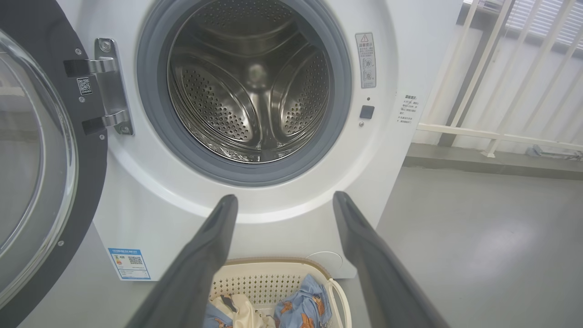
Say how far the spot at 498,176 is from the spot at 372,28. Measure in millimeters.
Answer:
1627 mm
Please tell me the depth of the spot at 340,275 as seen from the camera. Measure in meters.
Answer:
0.599 m
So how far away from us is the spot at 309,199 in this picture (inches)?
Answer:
18.5 in
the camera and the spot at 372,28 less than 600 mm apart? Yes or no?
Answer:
yes
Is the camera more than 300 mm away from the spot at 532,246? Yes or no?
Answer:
yes
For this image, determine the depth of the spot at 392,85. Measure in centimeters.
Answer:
36.5 cm
